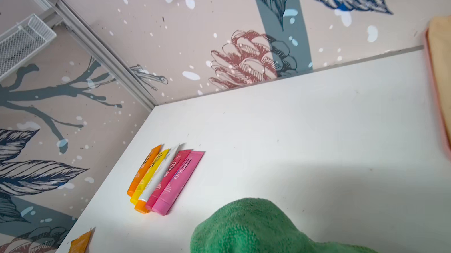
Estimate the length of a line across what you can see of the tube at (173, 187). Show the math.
Actual span ≈ 14.8 cm
Endpoints: (157, 213), (198, 151)
Span in pixels = √((198 − 157)² + (213 − 151)²) = 74 px
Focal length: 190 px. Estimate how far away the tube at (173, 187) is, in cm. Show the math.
Distance = focal length × actual span ÷ span in pixels = 190 × 14.8 ÷ 74 = 38.0 cm
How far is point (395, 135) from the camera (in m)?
0.253
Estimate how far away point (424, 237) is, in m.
0.189
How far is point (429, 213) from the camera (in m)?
0.196
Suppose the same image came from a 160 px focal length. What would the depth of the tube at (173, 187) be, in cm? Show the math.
Distance = focal length × actual span ÷ span in pixels = 160 × 14.8 ÷ 74 = 32.0 cm
